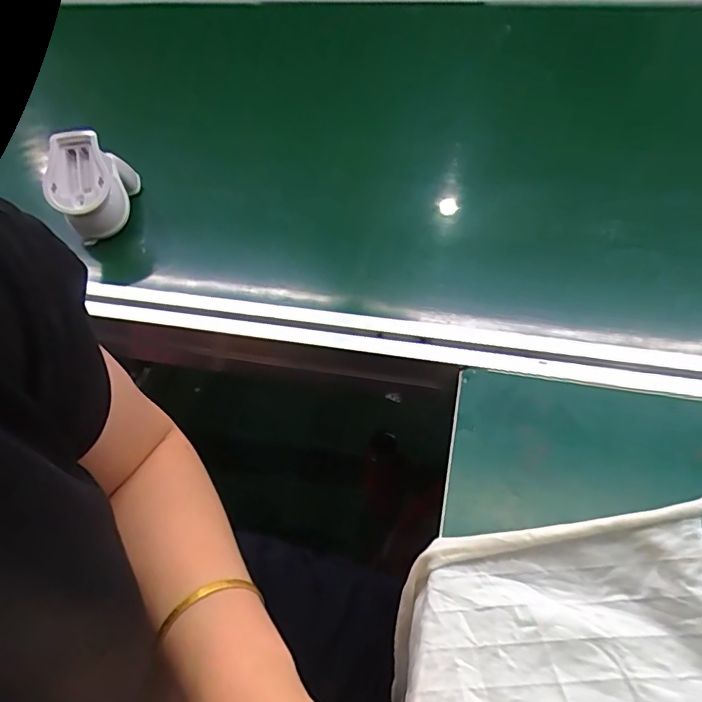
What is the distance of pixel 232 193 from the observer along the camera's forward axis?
115.7 centimetres

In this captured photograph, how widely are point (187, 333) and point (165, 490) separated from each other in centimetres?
15.8

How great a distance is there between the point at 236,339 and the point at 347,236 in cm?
64.7

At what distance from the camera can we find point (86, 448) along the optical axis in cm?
28.2

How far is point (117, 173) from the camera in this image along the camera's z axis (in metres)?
0.54

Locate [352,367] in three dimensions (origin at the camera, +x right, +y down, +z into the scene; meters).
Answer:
(0.002, 0.014, 0.422)

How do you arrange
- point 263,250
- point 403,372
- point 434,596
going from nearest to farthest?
point 434,596 → point 403,372 → point 263,250

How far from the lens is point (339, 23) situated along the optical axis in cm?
95.8

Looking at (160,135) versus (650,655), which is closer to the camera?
(650,655)

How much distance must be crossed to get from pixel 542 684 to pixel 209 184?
3.714 feet

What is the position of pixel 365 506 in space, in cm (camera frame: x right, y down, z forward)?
(3.1, 32.6, 105.6)

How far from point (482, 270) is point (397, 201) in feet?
0.77

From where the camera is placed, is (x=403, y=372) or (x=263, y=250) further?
(x=263, y=250)

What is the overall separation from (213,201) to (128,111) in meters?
0.28

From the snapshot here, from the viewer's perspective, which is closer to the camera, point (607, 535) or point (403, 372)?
point (607, 535)

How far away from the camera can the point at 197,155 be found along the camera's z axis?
1.16 metres

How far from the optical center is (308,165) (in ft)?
3.37

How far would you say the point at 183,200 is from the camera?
1.18 meters

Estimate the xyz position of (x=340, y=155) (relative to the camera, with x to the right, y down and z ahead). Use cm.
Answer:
(-2.1, -38.7, 99.5)

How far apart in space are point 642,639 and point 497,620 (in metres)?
0.07

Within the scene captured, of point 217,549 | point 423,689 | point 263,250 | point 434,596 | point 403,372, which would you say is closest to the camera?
point 423,689

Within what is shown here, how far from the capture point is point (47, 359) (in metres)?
0.24

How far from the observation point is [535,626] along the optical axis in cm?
27.2
